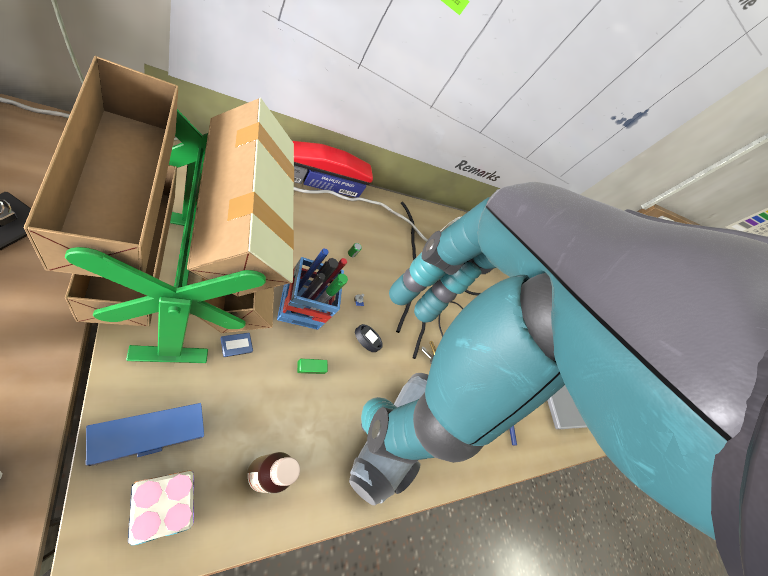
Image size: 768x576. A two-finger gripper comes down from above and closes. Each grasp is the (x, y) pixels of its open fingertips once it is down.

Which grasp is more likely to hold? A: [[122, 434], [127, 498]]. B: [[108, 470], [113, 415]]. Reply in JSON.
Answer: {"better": "B", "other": "finger_hits_object"}

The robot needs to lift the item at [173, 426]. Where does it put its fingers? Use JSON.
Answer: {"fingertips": [[147, 406], [150, 464]]}

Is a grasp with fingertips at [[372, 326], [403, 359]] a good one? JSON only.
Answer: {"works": false, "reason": "misses"}

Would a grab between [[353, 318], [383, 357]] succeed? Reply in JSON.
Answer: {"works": true}

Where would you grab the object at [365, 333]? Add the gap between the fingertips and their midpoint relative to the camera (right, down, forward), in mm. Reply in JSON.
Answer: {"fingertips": [[353, 322], [378, 356]], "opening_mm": 74, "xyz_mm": [-31, 92, 619]}

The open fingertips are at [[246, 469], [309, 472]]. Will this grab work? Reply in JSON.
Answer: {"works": true}

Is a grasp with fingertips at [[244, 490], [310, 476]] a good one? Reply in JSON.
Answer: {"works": true}

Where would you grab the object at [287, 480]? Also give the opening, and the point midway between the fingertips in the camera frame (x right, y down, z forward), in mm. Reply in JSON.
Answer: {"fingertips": [[270, 508], [274, 438]], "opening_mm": 69, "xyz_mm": [-125, 205, 391]}

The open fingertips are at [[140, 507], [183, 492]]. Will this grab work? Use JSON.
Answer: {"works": false, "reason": "too_narrow"}

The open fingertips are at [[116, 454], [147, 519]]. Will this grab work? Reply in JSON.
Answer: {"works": false, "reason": "finger_hits_object"}

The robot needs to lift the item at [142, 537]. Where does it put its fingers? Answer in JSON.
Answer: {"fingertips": [[117, 515], [202, 494]]}

